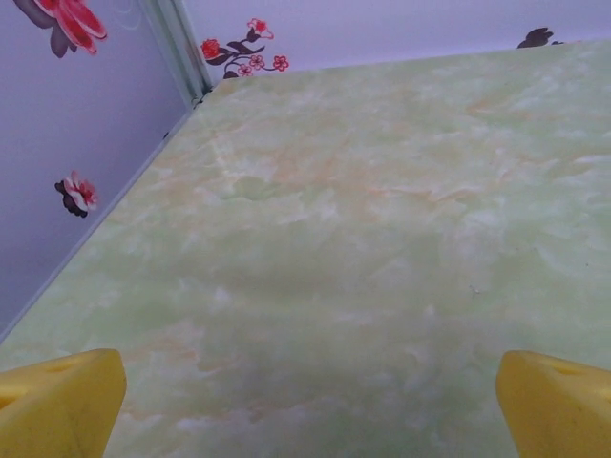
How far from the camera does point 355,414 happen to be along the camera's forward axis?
15.7cm

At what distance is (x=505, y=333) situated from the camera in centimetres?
16.9

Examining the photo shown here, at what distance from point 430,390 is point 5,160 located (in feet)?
1.12

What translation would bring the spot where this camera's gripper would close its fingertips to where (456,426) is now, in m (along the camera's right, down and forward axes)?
(0.059, 0.048, 0.051)

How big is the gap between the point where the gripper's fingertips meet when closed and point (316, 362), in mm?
89

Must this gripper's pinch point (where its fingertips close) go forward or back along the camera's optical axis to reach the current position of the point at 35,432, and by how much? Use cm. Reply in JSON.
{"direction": "back", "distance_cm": 3.0}

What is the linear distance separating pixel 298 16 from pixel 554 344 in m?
0.41

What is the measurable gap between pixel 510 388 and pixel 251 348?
0.13m

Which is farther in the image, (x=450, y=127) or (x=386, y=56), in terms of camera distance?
(x=386, y=56)

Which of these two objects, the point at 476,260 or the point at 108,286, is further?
the point at 108,286

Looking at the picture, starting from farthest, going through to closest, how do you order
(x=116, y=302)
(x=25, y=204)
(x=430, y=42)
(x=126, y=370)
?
(x=430, y=42) → (x=25, y=204) → (x=116, y=302) → (x=126, y=370)

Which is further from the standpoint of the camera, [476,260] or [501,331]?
[476,260]

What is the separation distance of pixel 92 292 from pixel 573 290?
0.896ft

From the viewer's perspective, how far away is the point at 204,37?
1.536 feet

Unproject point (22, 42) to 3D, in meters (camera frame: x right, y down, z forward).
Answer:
(-0.230, -0.151, 0.302)

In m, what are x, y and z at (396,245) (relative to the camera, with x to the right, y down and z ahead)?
(0.053, 0.010, 0.218)

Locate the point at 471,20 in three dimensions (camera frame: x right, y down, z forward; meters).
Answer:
(0.173, -0.217, 0.387)

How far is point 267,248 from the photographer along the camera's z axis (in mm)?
238

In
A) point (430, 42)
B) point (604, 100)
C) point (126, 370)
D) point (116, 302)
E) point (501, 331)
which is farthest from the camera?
point (430, 42)

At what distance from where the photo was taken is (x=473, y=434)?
0.14 m

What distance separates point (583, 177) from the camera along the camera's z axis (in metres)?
0.23

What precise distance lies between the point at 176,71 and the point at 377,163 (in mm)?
329

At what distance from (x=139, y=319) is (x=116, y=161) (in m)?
0.24

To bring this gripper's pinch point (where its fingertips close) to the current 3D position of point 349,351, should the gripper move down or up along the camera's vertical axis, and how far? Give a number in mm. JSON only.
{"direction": "down", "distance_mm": 29}

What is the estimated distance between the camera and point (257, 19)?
17.23 inches

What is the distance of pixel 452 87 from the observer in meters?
0.34

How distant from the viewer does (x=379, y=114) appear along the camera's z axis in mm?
327
